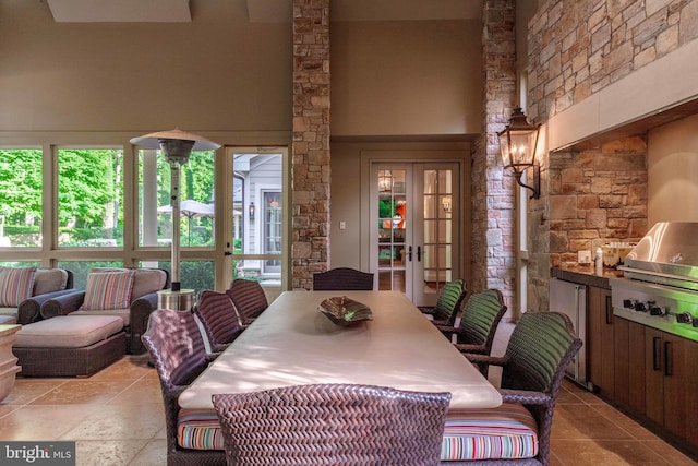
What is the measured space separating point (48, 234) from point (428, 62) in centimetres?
561

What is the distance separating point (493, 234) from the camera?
5500 mm

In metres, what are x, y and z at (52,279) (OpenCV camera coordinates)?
(-3.23, 0.51, 4.69)

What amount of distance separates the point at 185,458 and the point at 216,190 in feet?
15.8

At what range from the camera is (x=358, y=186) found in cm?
629

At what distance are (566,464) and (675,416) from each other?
692 millimetres

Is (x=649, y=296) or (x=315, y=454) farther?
(x=649, y=296)

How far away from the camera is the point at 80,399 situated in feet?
10.3

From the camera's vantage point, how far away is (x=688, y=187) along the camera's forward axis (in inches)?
121

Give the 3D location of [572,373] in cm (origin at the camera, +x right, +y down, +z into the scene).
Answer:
(179, 113, 345)

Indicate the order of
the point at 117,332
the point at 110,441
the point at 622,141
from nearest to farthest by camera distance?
the point at 110,441 → the point at 622,141 → the point at 117,332

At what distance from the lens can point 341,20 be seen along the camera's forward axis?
568 cm

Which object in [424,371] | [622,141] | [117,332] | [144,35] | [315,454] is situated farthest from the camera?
[144,35]

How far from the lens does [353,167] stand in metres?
6.27

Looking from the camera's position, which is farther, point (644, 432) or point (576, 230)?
point (576, 230)

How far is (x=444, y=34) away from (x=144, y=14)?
156 inches

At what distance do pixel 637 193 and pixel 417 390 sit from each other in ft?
10.8

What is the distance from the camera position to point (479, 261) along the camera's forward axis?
5.84 meters

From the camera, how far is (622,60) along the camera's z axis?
9.37 ft

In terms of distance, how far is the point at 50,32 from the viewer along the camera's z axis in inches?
225

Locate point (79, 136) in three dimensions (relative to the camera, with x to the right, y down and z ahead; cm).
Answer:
(-363, -129, 578)

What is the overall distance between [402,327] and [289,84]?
4544mm

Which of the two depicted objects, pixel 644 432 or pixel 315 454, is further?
pixel 644 432
